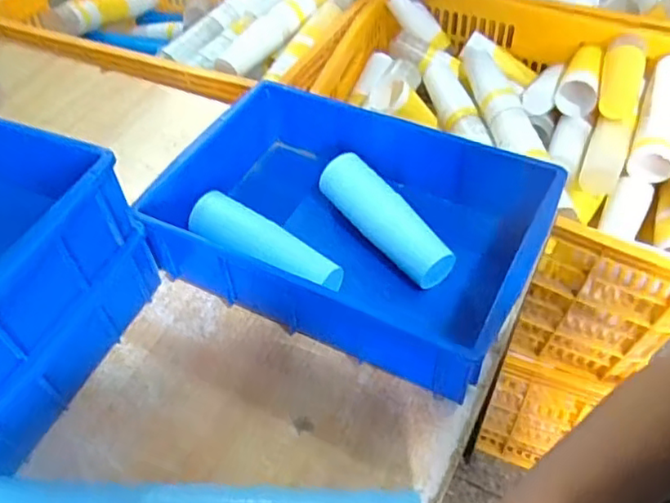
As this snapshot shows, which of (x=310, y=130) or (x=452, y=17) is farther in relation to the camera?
(x=452, y=17)

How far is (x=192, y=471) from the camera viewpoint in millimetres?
591

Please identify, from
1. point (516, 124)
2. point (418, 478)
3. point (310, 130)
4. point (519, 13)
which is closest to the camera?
point (418, 478)

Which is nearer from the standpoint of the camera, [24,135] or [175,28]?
[24,135]

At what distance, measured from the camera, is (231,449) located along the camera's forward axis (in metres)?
0.603

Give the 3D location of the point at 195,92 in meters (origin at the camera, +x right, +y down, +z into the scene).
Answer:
(-0.215, -0.246, 0.961)

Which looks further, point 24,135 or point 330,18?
point 330,18

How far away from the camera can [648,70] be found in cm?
98.1

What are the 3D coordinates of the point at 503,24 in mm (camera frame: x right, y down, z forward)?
(294, -397, 1083)

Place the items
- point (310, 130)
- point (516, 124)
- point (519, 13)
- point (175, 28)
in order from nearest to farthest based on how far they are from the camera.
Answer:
point (310, 130) < point (516, 124) < point (519, 13) < point (175, 28)

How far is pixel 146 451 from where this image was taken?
0.602m

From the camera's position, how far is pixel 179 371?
0.655 metres

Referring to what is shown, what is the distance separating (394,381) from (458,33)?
764mm

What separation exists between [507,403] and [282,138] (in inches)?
26.81

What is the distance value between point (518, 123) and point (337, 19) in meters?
0.366

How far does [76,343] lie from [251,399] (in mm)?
181

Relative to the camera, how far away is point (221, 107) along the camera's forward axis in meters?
0.935

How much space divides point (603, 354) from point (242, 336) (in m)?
0.637

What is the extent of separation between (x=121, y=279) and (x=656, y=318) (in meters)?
0.713

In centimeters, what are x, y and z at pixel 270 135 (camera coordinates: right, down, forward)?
(-8.5, -15.1, 81.2)

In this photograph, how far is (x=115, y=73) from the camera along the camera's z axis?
984 mm

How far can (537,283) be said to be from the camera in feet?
3.101

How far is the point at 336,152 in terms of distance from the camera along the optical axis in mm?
815
